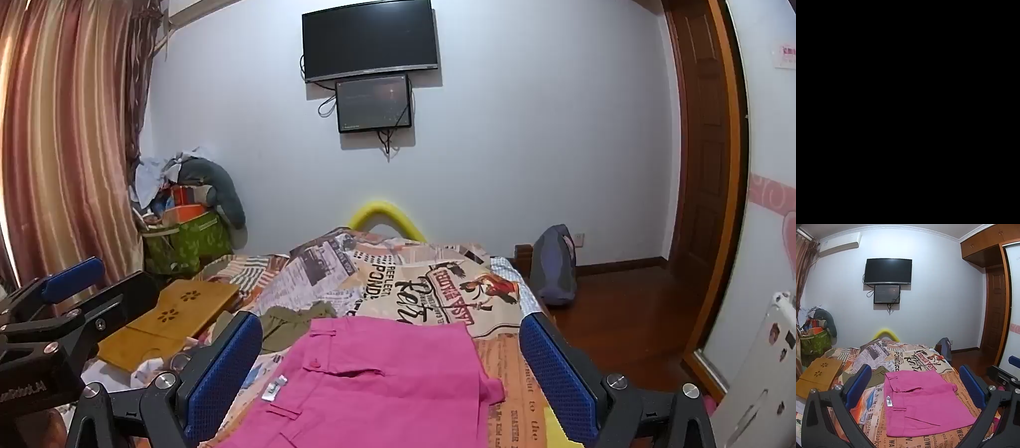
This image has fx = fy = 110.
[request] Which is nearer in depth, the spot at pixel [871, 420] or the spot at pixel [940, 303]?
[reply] Between the spot at pixel [871, 420] and the spot at pixel [940, 303], the one more in the foreground is the spot at pixel [871, 420].
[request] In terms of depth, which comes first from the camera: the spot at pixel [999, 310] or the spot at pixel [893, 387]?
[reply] Of the spot at pixel [999, 310] and the spot at pixel [893, 387], the shallower in depth is the spot at pixel [893, 387].
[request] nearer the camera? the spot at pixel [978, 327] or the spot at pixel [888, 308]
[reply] Of the spot at pixel [978, 327] and the spot at pixel [888, 308], the camera is closer to the spot at pixel [888, 308].
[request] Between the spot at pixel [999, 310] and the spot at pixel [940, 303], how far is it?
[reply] The distance separating the spot at pixel [940, 303] and the spot at pixel [999, 310] is roughly 1.26 metres.
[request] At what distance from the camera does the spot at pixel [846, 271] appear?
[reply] The camera is separated from the spot at pixel [846, 271] by 1.29 metres.
